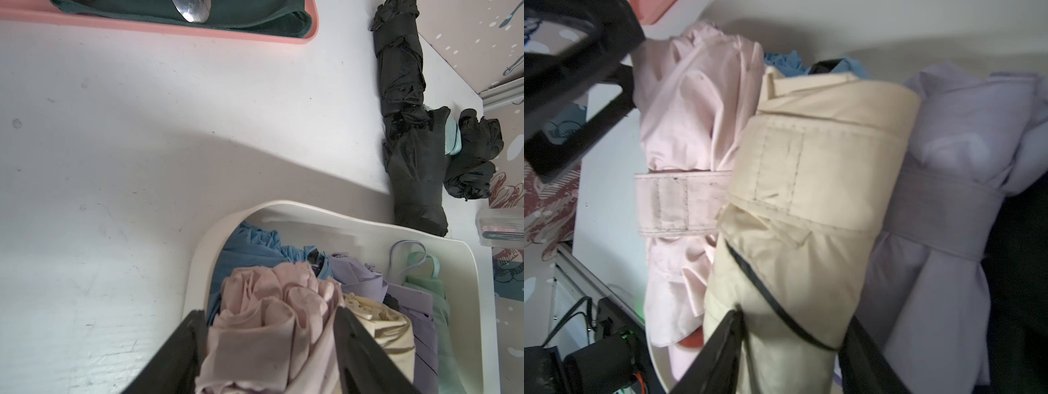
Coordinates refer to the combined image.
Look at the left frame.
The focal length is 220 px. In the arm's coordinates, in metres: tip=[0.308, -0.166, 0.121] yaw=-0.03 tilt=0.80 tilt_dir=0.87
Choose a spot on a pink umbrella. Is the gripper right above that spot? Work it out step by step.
Pink umbrella: at (266, 327)
Going straight down, the gripper lands at: (241, 297)
Offset right in the image: about 0.005 m
Offset up in the image: about -0.010 m
Image right, in the arm's axes = (cos(yaw), sin(yaw)) = (cos(-0.03), sin(-0.03)) = (1.000, -0.030)
Image up, in the arm's axes = (-sin(yaw), cos(yaw)) = (0.030, 1.000)
Move = offset right * image right + offset up * image up = 0.005 * (1.000, -0.030) + (-0.010) * (0.030, 1.000) = (0.005, -0.010) m
New position = tip + move = (0.308, -0.166) + (0.005, -0.010) = (0.313, -0.176) m
Distance to move = sqrt(0.005^2 + (-0.010)^2) = 0.011 m
Lined up (within 0.02 m)? 0.011 < 0.02, so yes
